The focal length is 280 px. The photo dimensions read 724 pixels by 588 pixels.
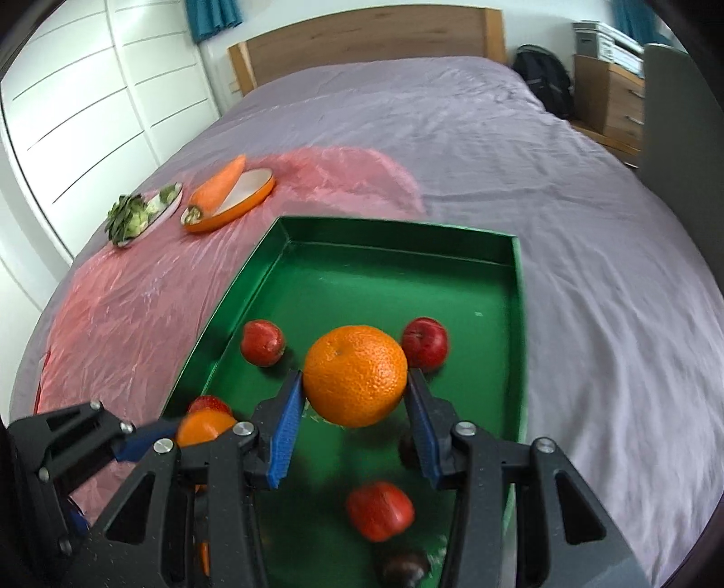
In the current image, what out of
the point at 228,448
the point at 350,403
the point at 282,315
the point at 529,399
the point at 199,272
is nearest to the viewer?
the point at 228,448

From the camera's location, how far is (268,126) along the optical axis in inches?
26.78

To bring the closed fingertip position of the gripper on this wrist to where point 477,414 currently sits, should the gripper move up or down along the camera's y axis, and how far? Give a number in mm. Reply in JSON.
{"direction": "down", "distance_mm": 31}

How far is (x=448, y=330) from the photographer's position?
0.620 ft

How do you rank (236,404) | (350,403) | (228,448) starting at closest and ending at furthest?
(228,448) → (350,403) → (236,404)

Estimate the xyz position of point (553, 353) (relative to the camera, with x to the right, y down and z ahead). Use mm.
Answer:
(140, 35, 157)

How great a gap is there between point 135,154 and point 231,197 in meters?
1.177

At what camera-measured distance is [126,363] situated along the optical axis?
0.218 m

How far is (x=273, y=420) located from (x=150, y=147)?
5.331ft

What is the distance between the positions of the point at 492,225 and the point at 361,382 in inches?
9.10

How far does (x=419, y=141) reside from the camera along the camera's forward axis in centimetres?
42.3

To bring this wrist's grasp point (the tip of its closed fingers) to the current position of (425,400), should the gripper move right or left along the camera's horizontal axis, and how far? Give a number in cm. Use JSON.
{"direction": "right", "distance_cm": 2.4}

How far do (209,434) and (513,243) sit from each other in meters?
0.236

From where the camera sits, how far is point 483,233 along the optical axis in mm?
202

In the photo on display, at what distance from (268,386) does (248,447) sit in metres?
0.118

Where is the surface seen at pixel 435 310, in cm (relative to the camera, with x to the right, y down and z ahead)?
(6.0, 0.5, 20.1)

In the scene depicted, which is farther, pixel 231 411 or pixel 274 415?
pixel 231 411

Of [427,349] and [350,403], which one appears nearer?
[350,403]

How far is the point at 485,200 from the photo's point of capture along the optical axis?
0.917 feet

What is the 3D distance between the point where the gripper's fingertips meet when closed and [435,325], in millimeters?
61

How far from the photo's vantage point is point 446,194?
29.8cm

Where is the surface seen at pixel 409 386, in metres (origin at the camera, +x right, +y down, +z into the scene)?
(0.022, 0.033, 0.106)

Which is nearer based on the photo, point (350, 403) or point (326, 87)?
point (350, 403)

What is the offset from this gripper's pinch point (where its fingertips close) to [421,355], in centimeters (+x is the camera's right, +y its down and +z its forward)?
(3.8, -0.6, 2.9)

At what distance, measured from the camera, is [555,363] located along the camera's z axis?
152 millimetres

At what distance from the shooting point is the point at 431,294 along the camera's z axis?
211 mm

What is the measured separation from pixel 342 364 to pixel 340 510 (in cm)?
9.8
